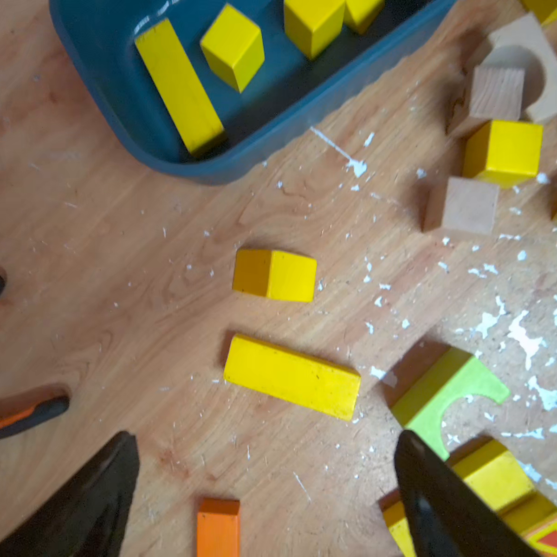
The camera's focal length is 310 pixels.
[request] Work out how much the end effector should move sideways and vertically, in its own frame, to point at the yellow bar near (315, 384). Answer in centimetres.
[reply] right by 3.5 cm, down by 7.0 cm
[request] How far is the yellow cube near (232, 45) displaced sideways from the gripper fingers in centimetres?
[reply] left by 2.0 cm
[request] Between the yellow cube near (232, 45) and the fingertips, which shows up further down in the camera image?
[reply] the fingertips
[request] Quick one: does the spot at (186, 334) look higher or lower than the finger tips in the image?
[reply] higher
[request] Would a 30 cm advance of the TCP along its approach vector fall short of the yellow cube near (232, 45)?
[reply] no
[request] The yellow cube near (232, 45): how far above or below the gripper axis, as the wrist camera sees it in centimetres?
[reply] up by 11.9 cm
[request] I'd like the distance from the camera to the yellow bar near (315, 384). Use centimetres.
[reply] 20.9 cm
